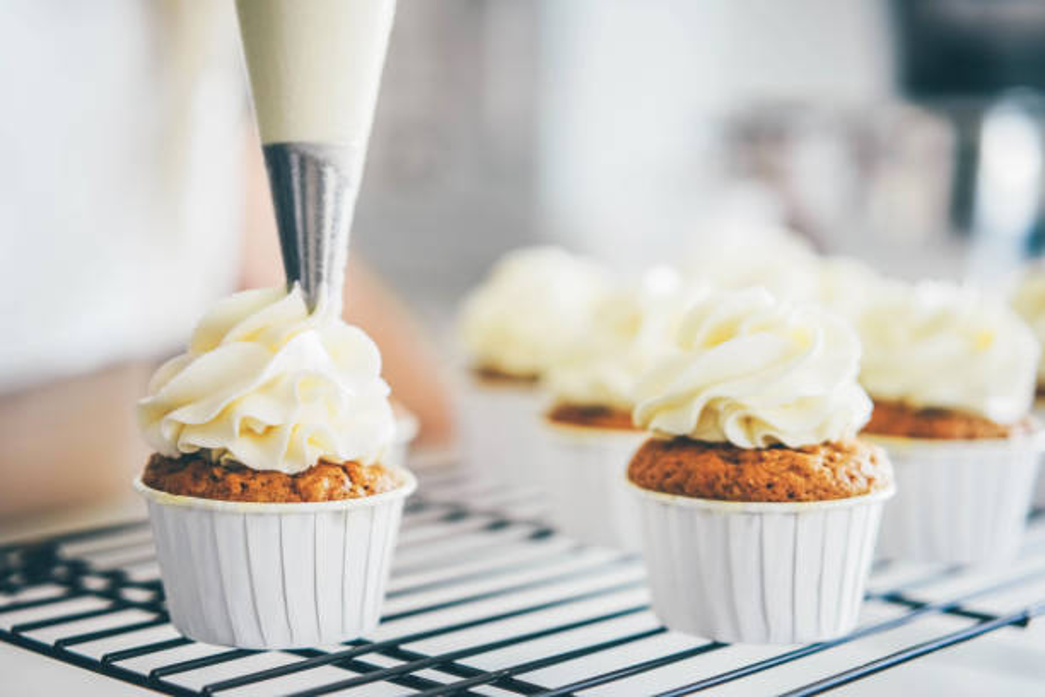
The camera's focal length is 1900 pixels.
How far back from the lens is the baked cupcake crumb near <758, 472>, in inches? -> 17.4 in
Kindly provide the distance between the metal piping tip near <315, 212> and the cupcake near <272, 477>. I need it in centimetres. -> 6.0 cm
